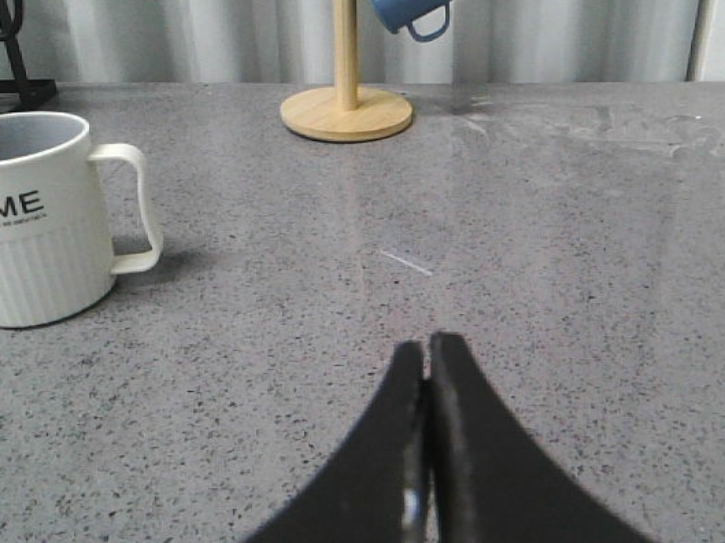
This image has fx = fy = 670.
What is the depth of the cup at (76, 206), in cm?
35.9
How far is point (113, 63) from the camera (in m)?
0.764
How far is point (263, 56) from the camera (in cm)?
78.4
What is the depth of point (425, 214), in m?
0.472
